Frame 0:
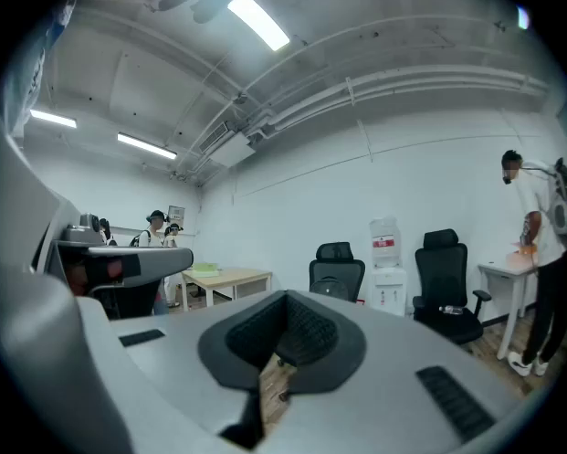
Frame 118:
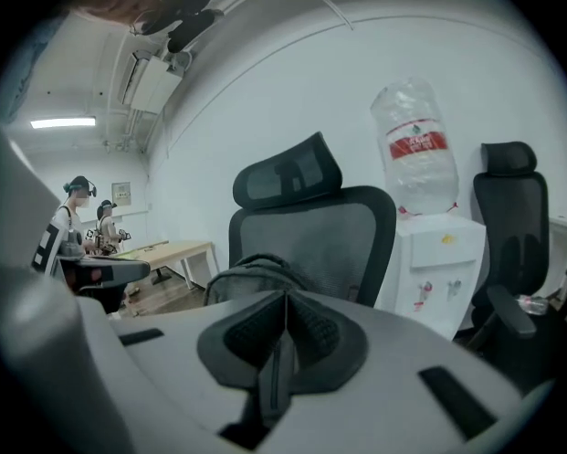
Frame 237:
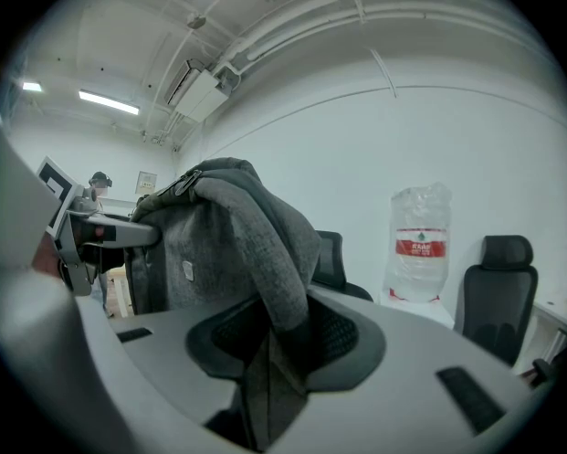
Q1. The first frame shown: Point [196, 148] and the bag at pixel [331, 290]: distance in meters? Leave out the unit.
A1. 2.80

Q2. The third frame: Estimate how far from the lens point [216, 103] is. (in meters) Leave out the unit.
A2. 1.16

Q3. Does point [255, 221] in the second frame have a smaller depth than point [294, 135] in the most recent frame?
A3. Yes.

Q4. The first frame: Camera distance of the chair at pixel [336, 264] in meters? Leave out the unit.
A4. 0.96

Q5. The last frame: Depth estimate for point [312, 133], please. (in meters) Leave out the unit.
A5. 0.70

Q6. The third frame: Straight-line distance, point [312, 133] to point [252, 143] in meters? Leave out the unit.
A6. 0.52

